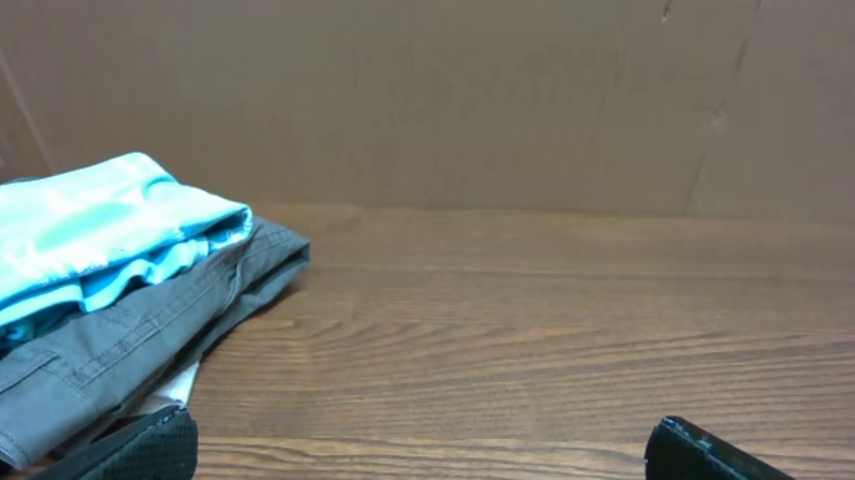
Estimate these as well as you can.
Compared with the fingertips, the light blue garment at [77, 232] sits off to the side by 0.234 m left.
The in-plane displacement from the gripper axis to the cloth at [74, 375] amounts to 0.187 m left and 0.090 m down.
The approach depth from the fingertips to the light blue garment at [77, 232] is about 0.223 m.
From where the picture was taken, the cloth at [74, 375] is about 0.251 m away.
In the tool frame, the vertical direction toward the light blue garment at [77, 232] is down.
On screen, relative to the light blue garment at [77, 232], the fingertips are lower.
